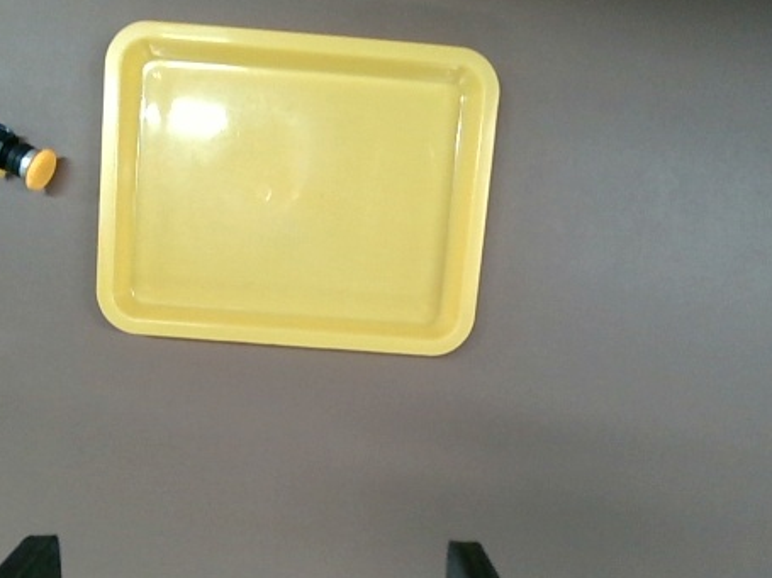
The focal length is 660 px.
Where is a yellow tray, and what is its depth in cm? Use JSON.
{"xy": [299, 187], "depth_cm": 59.0}
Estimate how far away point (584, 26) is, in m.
0.574
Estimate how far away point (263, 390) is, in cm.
61.6
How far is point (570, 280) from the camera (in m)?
0.605
